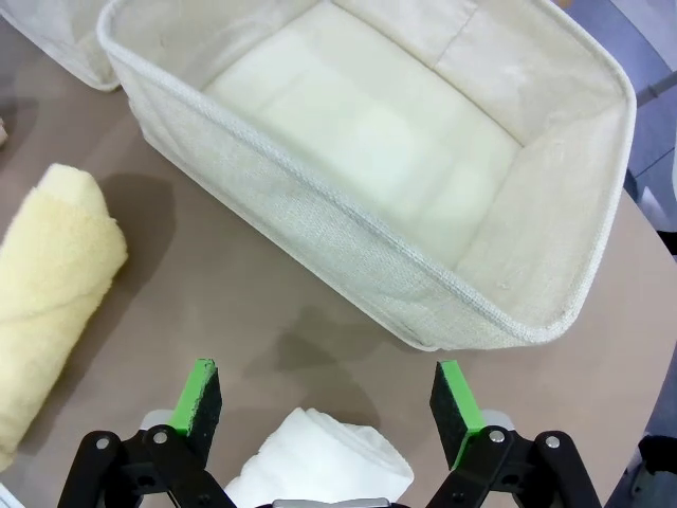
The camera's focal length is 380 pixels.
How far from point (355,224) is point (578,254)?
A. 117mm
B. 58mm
A

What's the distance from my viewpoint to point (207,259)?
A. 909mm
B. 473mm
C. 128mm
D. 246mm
D

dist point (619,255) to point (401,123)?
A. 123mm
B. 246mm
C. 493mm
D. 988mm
B

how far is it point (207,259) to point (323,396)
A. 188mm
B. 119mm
B

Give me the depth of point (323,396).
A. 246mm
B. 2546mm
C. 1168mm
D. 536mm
A

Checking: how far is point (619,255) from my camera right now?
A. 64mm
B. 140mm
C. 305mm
C

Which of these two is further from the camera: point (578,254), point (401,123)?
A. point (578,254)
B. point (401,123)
B

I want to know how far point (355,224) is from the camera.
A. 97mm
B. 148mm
B

